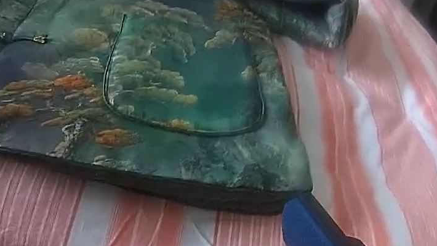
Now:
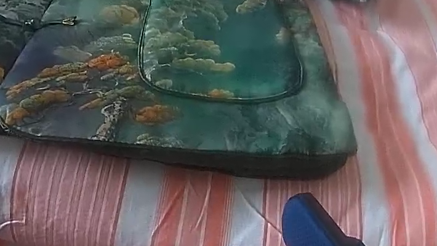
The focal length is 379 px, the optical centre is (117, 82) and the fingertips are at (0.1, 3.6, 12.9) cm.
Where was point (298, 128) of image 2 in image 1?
[254, 163]
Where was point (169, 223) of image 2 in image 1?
out of view
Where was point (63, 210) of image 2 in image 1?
[15, 223]
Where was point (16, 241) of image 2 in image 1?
out of view
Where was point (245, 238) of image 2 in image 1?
out of view
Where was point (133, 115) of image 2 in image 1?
[93, 136]
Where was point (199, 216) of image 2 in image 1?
[149, 241]
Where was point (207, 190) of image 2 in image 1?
[159, 216]
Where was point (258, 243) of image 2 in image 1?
out of view
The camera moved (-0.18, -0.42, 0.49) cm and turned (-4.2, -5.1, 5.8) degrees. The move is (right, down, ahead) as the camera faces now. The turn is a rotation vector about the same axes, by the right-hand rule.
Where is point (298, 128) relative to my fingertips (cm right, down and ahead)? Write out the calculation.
Same point in image 1: (254, 163)
Lens distortion: too large to triangulate
Estimated depth: about 25.4 cm
Right of the camera: about 13.3 cm
Down from the camera: about 3.4 cm
Offset = (right, down, depth) - fingertips = (13.3, 3.4, 25.4) - (0.1, 3.6, 12.9) = (13.2, -0.2, 12.5) cm
Would closing now pinch that exact spot? no
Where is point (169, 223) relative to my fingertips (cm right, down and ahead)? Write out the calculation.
Same point in image 1: out of view, so can't triangulate
Estimated depth: about 26.3 cm
Right of the camera: about 3.8 cm
Down from the camera: about 10.4 cm
Offset = (right, down, depth) - fingertips = (3.8, 10.4, 26.3) - (0.1, 3.6, 12.9) = (3.7, 6.8, 13.4) cm
Would closing now pinch that exact spot? no
